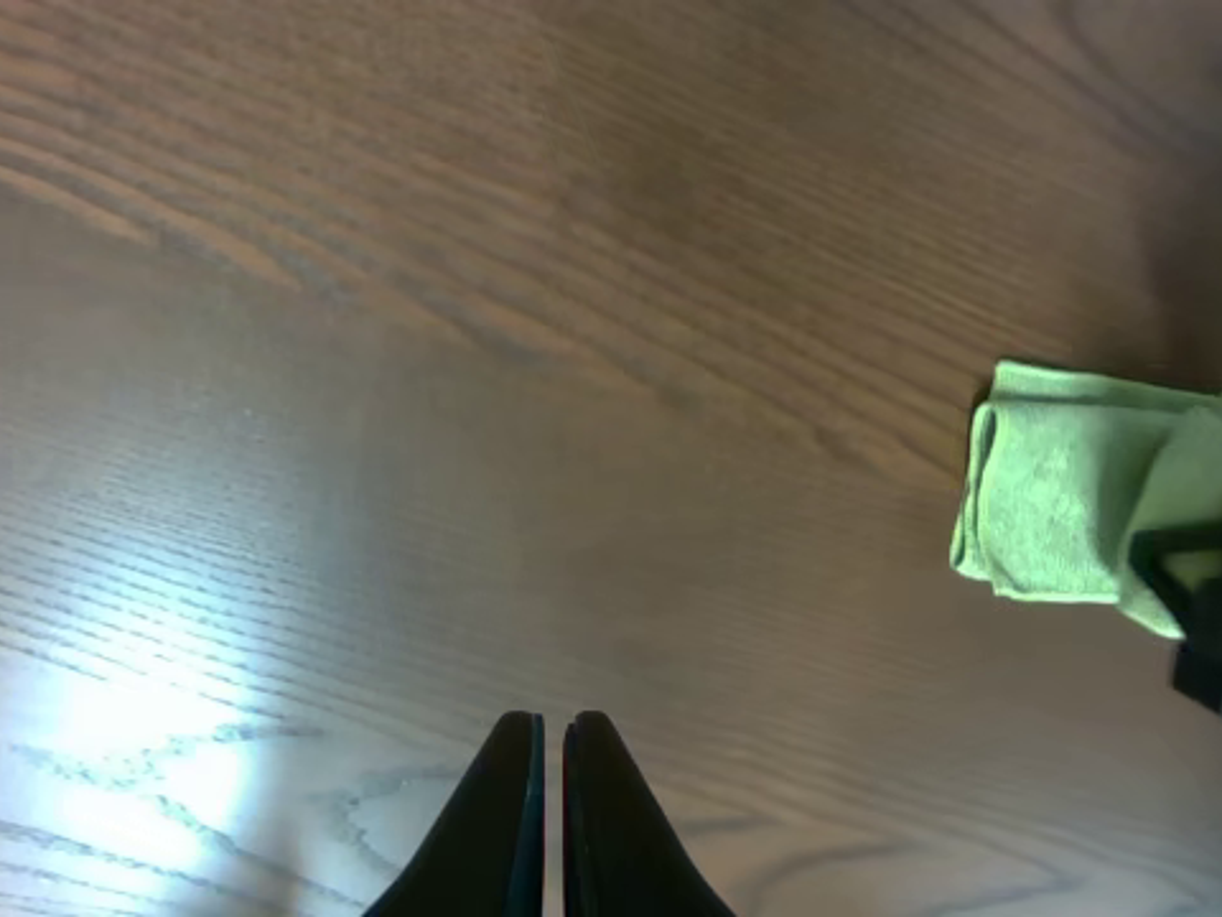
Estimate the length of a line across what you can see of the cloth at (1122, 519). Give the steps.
Actual span: about 11.6 cm
Opposite edges: (1109, 603), (1145, 384)
Span in the image = sqrt((1145 - 1109)^2 + (603 - 384)^2) = 222 px
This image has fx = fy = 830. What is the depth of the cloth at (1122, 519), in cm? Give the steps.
Depth = focal length * actual span / span in the image = 830 * 11.6 / 222 = 43.4 cm
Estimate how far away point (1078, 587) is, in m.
0.428
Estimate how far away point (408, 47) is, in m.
0.342
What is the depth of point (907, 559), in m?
0.410
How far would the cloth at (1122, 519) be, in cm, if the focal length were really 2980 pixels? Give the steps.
Depth = focal length * actual span / span in the image = 2980 * 11.6 / 222 = 155.7 cm
